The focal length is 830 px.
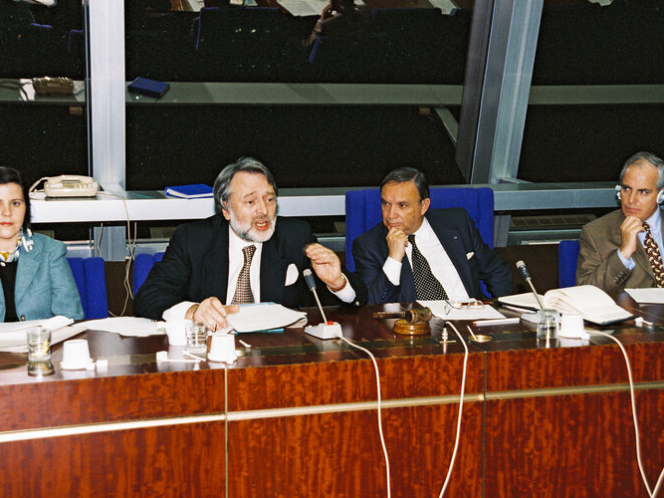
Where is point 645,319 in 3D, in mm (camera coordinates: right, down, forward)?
(930, 208, 2465)

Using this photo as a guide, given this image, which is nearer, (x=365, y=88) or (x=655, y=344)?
(x=655, y=344)

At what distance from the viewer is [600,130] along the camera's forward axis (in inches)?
208

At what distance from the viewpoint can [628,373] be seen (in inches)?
86.0

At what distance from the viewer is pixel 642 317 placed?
249 cm

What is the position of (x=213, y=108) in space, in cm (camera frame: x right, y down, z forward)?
(-68, -80, 472)

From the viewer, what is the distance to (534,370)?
2132 mm

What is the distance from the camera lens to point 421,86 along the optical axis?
4919 millimetres

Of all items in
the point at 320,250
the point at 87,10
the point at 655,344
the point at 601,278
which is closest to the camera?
the point at 655,344

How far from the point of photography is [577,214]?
5.15 m

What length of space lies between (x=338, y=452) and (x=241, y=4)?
120 inches

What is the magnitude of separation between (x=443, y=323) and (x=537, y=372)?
0.36 metres

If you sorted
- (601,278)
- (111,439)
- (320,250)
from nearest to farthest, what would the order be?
(111,439)
(320,250)
(601,278)

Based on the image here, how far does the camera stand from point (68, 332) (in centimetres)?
226

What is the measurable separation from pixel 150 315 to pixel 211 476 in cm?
76

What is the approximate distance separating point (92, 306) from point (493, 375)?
1.63 m

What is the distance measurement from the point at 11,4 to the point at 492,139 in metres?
2.63

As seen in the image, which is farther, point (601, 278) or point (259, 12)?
point (259, 12)

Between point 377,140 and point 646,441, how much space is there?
3.15 m

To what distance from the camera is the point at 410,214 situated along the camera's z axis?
323 cm

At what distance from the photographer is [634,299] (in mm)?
2744

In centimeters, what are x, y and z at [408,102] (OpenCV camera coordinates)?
(46, -87, 493)

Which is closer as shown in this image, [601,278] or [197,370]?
[197,370]
